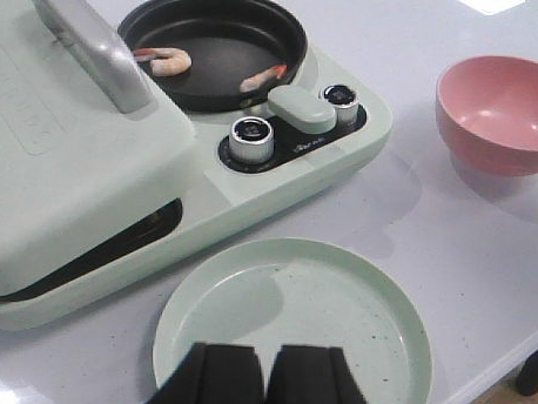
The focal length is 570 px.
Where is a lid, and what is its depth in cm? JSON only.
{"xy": [28, 169], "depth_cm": 35.1}
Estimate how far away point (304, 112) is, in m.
0.413
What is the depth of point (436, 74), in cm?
61.5
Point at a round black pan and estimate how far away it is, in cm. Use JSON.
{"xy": [233, 40], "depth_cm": 54.7}
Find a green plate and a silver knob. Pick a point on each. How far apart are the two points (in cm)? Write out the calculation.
Green plate: pixel (266, 294), depth ≈ 42.7 cm
Silver knob: pixel (250, 137), depth ≈ 42.7 cm
Offset across the image ≈ 11.6 cm
Depth offset = 42.7 - 42.7 = 0.0 cm
Total distance = √(offset across the image² + depth offset²) = √(11.6² + 0.0²) = 11.6 cm
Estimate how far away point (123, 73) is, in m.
0.351
